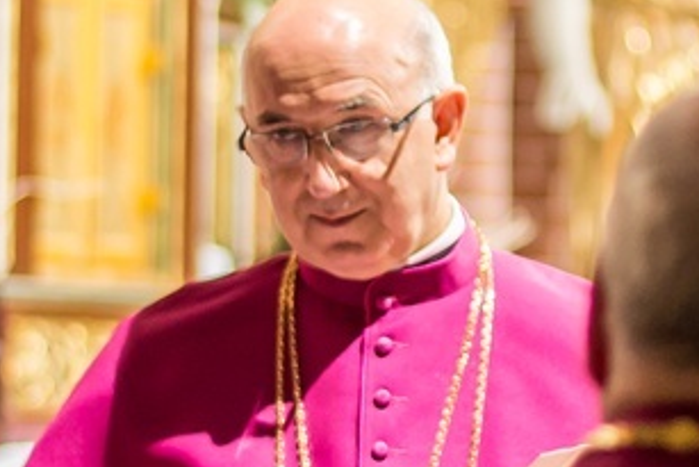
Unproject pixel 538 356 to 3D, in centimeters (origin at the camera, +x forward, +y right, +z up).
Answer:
(596, 25, -16)

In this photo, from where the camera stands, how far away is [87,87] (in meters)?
10.6

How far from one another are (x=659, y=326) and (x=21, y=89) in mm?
7173

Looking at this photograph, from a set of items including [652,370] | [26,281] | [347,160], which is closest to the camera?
[652,370]

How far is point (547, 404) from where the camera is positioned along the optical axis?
591cm

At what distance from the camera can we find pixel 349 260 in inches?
225

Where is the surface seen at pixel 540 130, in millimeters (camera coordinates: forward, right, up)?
(16628, 709, 379)

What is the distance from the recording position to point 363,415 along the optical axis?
5.89 meters

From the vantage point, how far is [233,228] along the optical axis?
42.1 feet

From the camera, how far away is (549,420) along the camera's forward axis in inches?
232

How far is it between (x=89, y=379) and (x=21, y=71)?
4477 millimetres

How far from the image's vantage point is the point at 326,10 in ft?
18.5

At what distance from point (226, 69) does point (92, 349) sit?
2.45 metres

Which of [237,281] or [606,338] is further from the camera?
[237,281]

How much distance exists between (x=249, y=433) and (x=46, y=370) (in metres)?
4.46

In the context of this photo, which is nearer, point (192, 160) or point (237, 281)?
point (237, 281)

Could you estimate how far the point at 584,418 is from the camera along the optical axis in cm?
588

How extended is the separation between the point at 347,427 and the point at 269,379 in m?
0.13

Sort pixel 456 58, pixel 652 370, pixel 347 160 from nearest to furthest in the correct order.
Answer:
pixel 652 370 → pixel 347 160 → pixel 456 58

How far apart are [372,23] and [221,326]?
53cm

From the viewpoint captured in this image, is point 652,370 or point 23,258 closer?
point 652,370

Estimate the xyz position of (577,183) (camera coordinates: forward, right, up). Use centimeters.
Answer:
(1618, 82, 18)

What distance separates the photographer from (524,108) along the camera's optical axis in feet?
54.7
